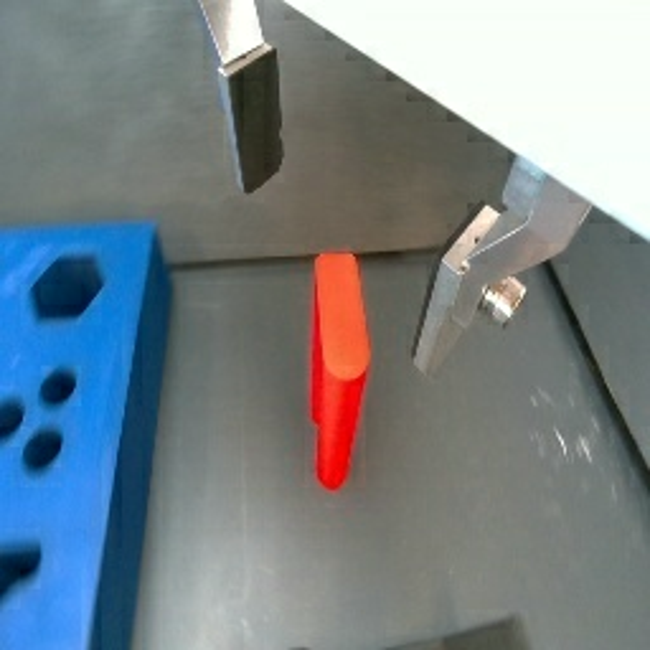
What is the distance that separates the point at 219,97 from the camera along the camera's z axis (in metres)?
0.29

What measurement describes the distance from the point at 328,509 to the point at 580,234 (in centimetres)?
25.2

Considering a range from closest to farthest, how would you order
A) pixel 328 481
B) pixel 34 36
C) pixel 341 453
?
pixel 341 453, pixel 328 481, pixel 34 36

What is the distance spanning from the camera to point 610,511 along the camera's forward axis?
240 mm

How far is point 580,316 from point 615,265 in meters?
0.04

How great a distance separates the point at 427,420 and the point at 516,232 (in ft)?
0.59

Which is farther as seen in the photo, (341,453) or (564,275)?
(564,275)

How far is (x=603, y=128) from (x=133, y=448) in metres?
0.22

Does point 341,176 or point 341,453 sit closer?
point 341,453

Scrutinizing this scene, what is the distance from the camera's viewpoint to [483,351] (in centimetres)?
29.0

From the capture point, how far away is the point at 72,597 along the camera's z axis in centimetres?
16.6

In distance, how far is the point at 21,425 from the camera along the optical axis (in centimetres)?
21.3

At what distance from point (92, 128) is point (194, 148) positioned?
0.07m

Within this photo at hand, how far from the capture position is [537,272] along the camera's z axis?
32.5cm

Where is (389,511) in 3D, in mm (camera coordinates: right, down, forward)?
(43, 84, 236)

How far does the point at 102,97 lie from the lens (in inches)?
11.13

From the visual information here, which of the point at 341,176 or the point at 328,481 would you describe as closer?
the point at 328,481

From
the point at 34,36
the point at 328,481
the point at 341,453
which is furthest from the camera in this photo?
the point at 34,36

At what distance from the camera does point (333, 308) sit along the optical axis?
0.576ft

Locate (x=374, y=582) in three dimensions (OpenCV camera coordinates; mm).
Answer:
(32, 107, 218)

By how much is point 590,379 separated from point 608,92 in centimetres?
27.4

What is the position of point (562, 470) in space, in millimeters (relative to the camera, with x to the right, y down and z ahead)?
(157, 70, 251)

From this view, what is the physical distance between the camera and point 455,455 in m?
0.25
